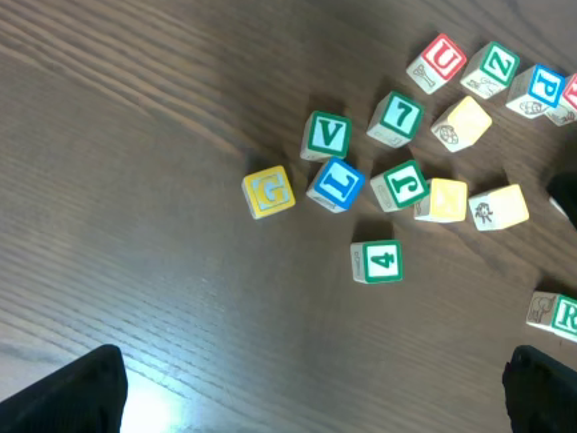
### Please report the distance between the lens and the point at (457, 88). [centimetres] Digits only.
37.2

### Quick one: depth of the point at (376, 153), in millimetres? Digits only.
356

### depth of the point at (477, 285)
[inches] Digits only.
14.2

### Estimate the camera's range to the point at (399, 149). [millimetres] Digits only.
359

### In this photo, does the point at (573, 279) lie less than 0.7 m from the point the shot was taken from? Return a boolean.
true

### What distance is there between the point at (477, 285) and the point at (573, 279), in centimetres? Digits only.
9.7

